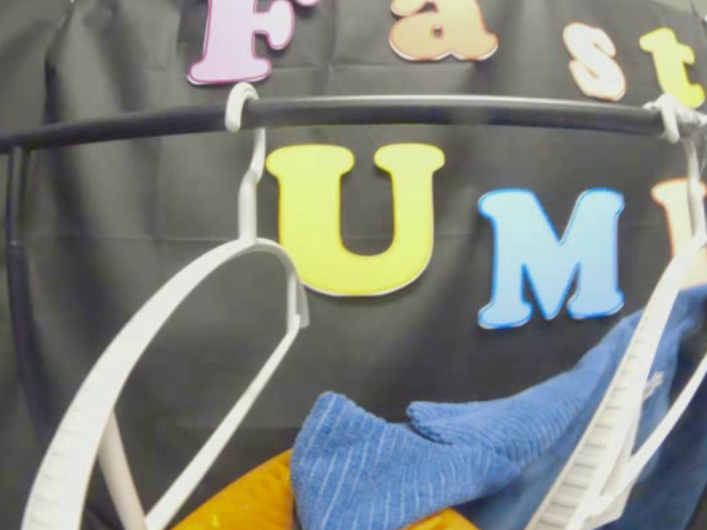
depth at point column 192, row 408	0.75 m
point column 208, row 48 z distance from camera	0.81 m
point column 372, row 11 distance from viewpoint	0.84 m
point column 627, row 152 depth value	0.84 m
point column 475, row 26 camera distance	0.85 m
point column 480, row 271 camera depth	0.82 m
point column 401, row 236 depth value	0.81 m
